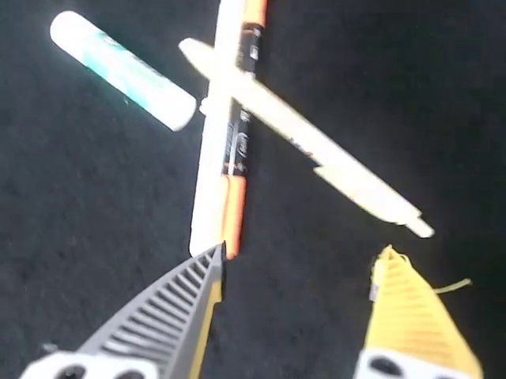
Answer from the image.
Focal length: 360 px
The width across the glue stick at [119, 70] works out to 0.020 m.
